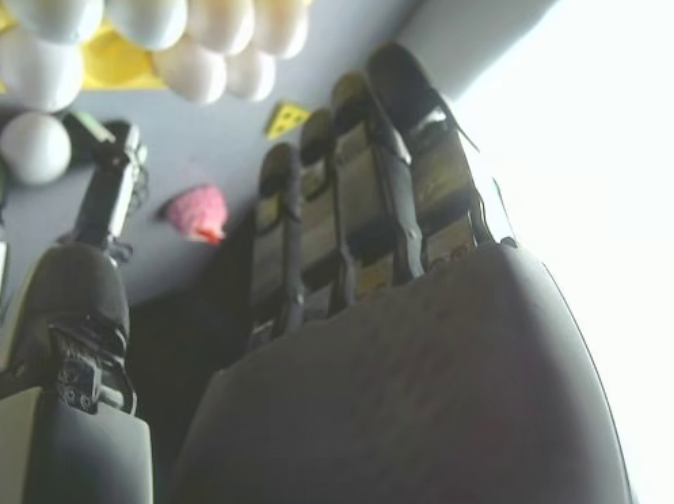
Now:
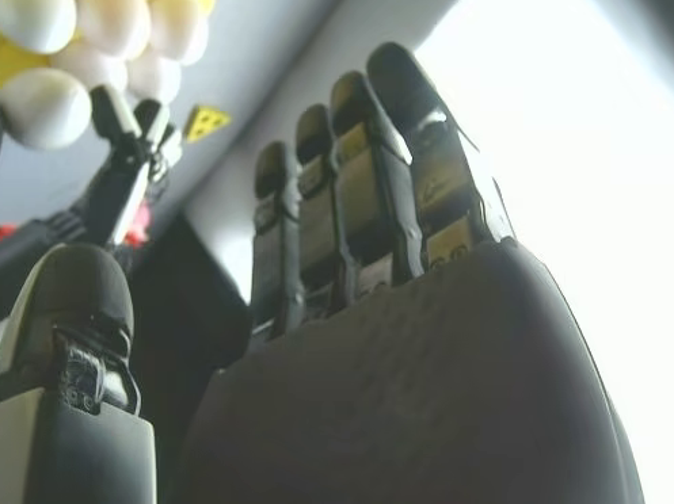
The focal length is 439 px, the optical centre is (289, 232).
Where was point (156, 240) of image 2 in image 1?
[230, 236]
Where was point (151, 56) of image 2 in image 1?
[251, 51]
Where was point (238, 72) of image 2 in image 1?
[323, 66]
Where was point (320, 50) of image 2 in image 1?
[410, 42]
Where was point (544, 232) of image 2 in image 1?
[663, 239]
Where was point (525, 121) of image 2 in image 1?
[647, 115]
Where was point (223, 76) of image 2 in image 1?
[308, 71]
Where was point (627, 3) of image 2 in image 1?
out of view
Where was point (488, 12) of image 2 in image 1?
out of view
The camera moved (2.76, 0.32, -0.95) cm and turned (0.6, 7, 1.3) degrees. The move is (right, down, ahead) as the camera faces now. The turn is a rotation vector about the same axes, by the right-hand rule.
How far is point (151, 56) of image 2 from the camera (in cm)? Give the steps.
Match in image 1: (251, 51)
Lens distortion: small
With the camera's turn undone = (251, 51) rotated by (-0.6, -7, -1.3) degrees = (192, 55)
Parallax in x = 192 - 151 = 41 px
Pixels from centre = 192 - 289 = -97 px
Depth = (focal length × move right - pixels from centre × move ahead) / parallax = (439 × 2.76 - (-97) × (-0.95)) / 41 = (1211.64 - 92.15) / 41 = 1119.49 / 41 = 27.3 cm
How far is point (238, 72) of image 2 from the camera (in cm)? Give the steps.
Match in image 1: (323, 66)
Lens distortion: small
With the camera's turn undone = (323, 66) rotated by (-0.6, -7, -1.3) degrees = (266, 71)
Parallax in x = 266 - 238 = 28 px
Pixels from centre = 266 - 289 = -23 px
Depth = (focal length × move right - pixels from centre × move ahead) / parallax = (439 × 2.76 - (-23) × (-0.95)) / 28 = (1211.64 - 21.85) / 28 = 1189.79 / 28 = 42.5 cm
